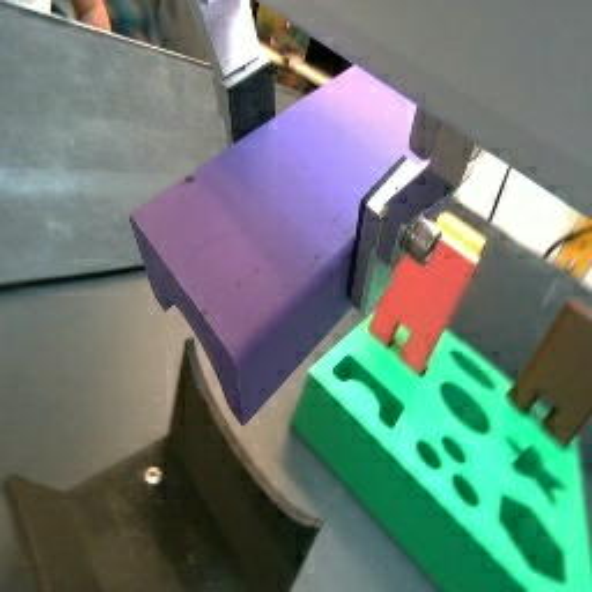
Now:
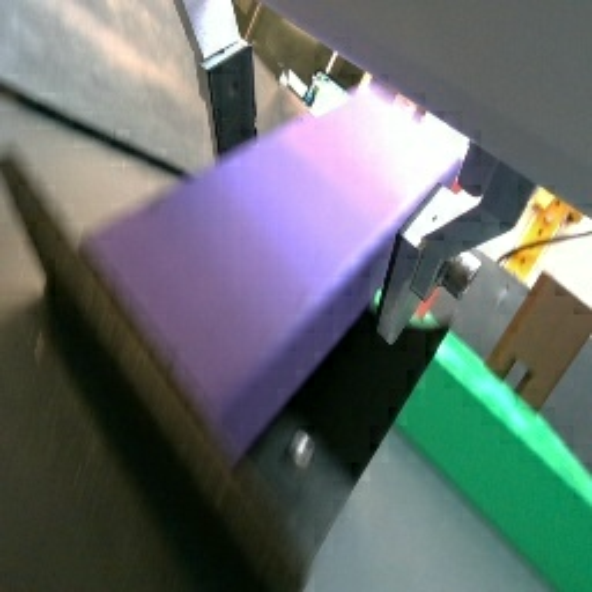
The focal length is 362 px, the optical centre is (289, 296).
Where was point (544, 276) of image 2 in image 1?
[568, 308]
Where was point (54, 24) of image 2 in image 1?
[79, 203]
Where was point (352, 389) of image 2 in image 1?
[263, 553]
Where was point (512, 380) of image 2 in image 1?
[536, 415]
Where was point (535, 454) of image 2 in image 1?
[484, 555]
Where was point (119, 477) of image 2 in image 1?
on the gripper
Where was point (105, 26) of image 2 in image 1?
[119, 173]
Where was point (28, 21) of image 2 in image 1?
[60, 216]
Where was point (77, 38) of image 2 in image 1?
[97, 201]
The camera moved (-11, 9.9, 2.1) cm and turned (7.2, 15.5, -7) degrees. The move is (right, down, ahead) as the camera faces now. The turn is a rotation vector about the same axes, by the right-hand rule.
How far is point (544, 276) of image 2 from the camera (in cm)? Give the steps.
Match in image 1: (568, 308)
Lens distortion: small
With the camera's turn undone = (568, 308) rotated by (-7.2, -15.5, 7) degrees = (434, 373)
Parallax in x = 434 - 544 = -110 px
Pixels from centre = 434 - 289 = 145 px
Depth = (focal length * move right - pixels from centre * move ahead) / parallax = (362 * (-11) - 145 * 2.1) / (-110) = (-3982 - 304.5) / (-110) = -4286.5 / (-110) = 39.0 cm
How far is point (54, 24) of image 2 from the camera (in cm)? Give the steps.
Match in image 1: (79, 203)
Lens distortion: small, but non-square pixels can throw off triangulation
Depth ≈ 27.6 cm
